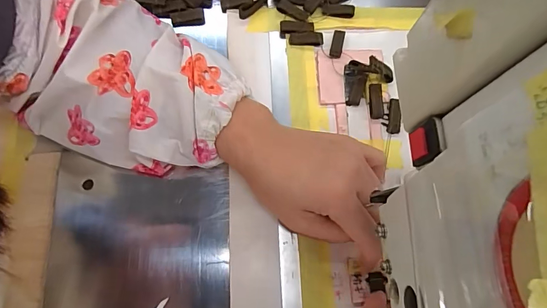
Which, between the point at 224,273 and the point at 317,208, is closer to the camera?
the point at 317,208

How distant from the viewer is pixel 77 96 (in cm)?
24.5

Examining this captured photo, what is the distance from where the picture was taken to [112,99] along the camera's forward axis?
0.249 metres

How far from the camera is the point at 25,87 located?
245mm

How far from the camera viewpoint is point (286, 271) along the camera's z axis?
0.269 metres

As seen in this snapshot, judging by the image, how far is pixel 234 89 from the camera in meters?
0.259

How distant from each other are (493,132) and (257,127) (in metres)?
0.176

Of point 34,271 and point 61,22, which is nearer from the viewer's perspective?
point 61,22

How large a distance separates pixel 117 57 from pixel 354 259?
218 millimetres

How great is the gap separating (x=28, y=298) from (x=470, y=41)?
1.046ft

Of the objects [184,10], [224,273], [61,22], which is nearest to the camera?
[61,22]

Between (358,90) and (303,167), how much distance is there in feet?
0.342

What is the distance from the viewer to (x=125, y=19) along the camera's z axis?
0.255 meters

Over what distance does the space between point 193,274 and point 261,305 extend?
0.054m

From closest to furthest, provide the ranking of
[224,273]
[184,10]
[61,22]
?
[61,22] < [224,273] < [184,10]

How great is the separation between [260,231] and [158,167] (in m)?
0.090

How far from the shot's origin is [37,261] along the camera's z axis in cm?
28.0

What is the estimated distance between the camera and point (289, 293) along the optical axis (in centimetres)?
26.4

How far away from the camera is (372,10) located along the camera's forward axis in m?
0.338

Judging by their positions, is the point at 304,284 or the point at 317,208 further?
the point at 304,284

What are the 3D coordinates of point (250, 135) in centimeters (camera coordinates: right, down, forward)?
(-1.6, -1.3, 25.4)

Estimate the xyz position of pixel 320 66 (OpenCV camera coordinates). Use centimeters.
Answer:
(4.1, -7.6, 31.9)

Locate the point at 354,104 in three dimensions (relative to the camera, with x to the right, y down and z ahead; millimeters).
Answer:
(68, -41, 309)
